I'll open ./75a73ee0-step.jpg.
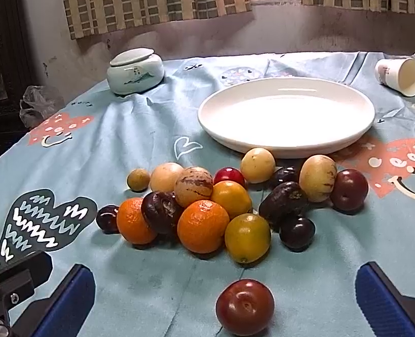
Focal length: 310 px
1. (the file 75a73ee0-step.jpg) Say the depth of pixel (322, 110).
Roughly 463 millimeters.
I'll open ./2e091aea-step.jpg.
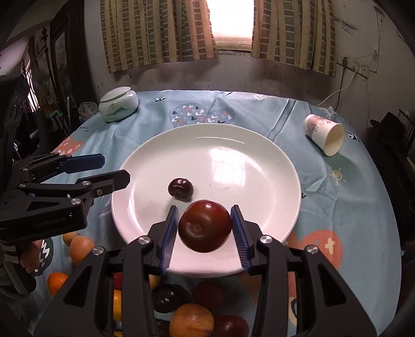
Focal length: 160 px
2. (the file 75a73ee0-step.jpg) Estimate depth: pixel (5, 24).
Pixel (5, 24) sits about 1285 millimeters away.
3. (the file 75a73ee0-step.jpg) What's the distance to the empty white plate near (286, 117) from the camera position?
The depth is 459 millimeters.
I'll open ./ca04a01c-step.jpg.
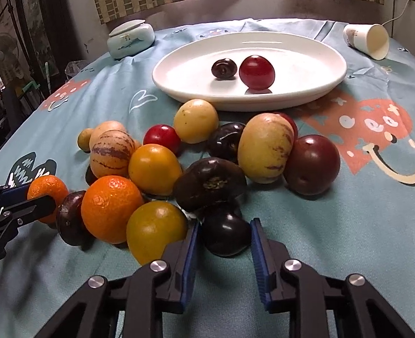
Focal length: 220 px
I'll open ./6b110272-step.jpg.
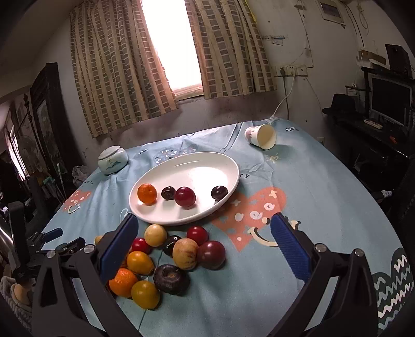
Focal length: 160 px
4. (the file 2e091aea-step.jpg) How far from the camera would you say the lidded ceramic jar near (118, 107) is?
398 millimeters, roughly.
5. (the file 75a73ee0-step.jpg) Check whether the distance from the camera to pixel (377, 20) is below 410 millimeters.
No
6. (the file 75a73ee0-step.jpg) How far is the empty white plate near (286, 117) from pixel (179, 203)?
About 249 millimeters apart.
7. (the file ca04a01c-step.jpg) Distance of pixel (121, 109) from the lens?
Estimated at 280 millimeters.
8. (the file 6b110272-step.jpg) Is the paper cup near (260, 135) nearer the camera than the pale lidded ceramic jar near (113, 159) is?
Yes
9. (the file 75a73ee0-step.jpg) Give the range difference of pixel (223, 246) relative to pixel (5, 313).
184 millimeters, approximately.
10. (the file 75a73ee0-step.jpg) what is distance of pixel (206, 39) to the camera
I'd say 1260 millimeters.
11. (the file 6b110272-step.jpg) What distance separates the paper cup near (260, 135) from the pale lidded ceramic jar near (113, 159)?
Just about 535 millimeters.
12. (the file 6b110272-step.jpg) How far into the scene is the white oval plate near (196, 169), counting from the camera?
It's roughly 428 millimeters from the lens.
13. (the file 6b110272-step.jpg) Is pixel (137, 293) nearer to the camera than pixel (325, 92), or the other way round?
pixel (137, 293)
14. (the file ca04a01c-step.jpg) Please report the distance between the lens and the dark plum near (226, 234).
Approximately 112 millimeters.
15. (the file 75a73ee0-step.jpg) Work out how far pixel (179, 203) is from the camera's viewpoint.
It's roughly 289 millimeters from the lens.
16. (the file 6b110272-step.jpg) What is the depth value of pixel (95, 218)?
I'd say 342 millimeters.
